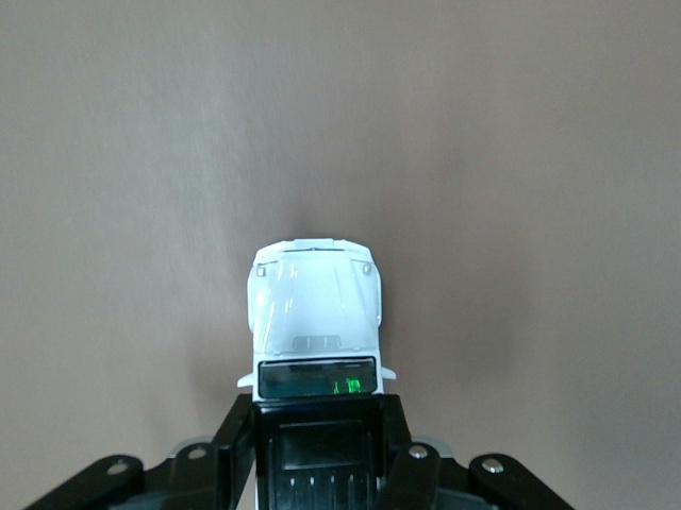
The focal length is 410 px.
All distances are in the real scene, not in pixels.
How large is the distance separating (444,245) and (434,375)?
58mm

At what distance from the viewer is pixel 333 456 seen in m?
0.135

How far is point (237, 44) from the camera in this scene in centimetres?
16.6

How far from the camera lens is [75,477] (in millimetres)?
104

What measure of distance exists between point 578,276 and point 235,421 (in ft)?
0.516

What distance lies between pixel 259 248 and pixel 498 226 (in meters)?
0.104

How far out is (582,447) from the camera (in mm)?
191

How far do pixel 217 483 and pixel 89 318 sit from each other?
10.3cm

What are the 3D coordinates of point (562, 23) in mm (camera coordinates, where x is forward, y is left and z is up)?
(178, -95, 103)

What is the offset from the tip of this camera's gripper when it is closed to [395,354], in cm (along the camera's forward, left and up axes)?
(1.6, -3.3, 2.1)

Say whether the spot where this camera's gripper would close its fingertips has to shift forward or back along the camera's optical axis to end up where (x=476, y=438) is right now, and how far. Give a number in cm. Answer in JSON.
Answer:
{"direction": "forward", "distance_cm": 2.2}

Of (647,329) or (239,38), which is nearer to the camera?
(239,38)

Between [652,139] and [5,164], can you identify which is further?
[652,139]

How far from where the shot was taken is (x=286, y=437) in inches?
5.29

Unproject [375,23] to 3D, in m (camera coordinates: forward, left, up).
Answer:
(0.171, -0.013, 0.098)

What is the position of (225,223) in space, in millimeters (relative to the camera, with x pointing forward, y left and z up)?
(170, 49, 15)

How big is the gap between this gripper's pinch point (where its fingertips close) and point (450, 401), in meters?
0.061

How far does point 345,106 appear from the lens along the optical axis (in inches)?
6.75

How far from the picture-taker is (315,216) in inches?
6.82

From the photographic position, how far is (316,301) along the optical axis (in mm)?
150

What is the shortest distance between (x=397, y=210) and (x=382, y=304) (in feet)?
0.134

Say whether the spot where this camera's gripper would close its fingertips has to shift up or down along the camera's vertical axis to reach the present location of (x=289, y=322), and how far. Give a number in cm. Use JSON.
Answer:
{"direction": "up", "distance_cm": 4.0}

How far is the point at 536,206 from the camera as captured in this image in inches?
7.16

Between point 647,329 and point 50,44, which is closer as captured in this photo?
point 50,44

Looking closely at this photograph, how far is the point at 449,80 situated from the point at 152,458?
0.204 meters
